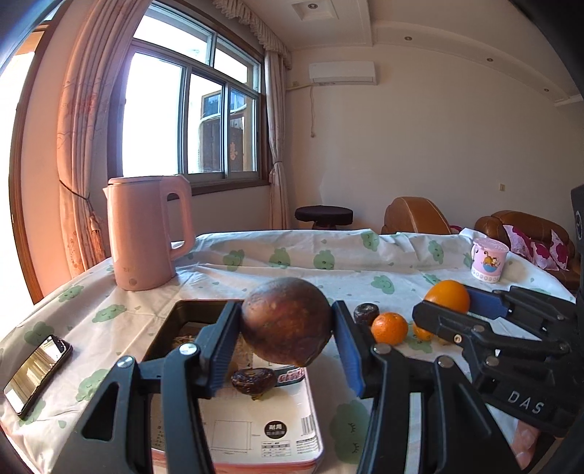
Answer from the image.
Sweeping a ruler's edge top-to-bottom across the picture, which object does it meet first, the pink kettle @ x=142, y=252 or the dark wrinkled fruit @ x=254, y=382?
the pink kettle

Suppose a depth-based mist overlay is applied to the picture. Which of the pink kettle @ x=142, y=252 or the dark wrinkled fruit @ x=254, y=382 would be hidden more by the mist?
the pink kettle

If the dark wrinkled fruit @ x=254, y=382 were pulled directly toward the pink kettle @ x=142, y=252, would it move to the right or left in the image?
left

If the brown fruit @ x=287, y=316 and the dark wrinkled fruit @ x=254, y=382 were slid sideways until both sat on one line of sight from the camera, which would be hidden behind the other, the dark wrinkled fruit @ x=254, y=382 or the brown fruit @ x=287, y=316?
the dark wrinkled fruit

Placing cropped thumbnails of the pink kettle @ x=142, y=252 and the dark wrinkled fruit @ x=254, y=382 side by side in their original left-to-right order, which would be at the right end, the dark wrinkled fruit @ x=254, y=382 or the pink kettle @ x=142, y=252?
the dark wrinkled fruit

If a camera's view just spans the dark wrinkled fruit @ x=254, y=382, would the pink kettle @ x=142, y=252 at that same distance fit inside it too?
no

